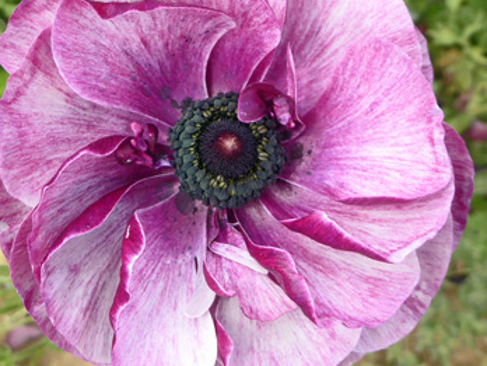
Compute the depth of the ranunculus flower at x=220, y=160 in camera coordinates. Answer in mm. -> 194mm.
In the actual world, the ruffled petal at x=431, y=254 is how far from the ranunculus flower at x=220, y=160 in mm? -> 48mm.
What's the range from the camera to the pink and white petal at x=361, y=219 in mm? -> 184mm.
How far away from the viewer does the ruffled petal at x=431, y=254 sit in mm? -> 194mm.
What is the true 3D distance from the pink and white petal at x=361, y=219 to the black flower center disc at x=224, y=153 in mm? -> 31mm.
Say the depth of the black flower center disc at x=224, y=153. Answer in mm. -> 193mm.
